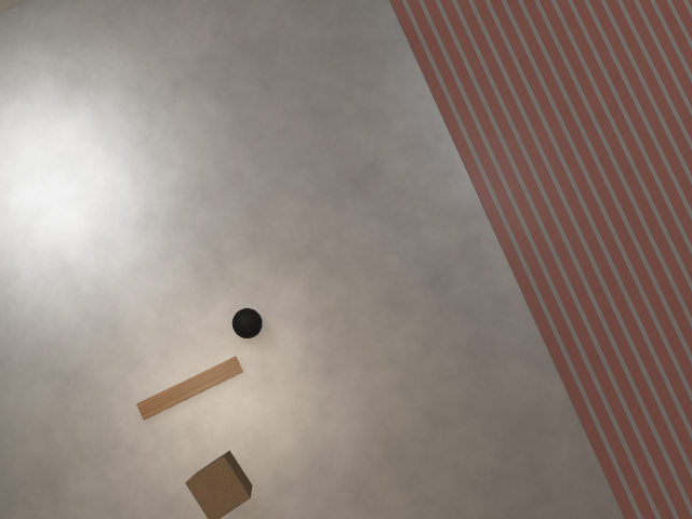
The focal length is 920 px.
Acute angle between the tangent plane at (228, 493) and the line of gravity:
90 deg
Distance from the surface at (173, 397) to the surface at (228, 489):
0.192 m
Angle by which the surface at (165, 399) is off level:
0 deg
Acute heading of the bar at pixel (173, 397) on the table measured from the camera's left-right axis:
26 deg
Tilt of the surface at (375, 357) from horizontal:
0 deg
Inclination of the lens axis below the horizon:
79 deg
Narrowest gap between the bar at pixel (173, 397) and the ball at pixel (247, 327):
0.024 m
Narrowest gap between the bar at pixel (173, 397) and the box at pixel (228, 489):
0.075 m
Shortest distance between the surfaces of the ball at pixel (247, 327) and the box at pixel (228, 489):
0.131 m
